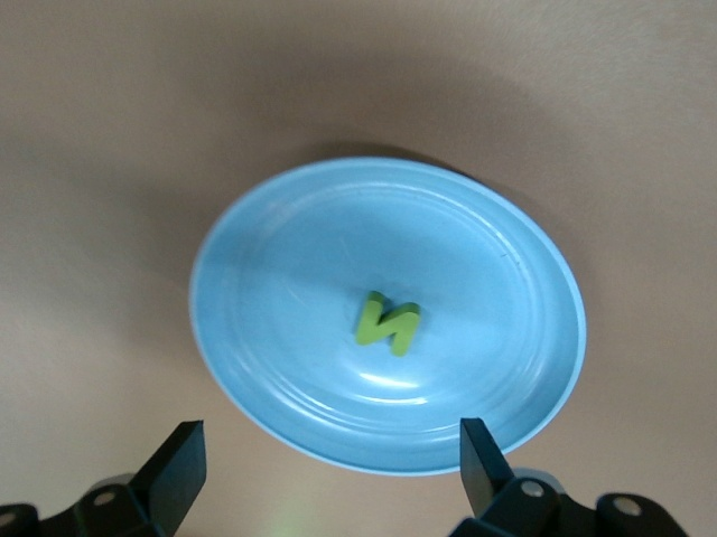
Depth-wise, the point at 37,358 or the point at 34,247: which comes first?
point at 34,247
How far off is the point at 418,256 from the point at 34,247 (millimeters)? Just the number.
226
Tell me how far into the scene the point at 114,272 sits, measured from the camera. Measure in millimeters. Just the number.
254
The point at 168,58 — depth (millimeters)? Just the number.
190
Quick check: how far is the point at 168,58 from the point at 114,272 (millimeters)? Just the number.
130
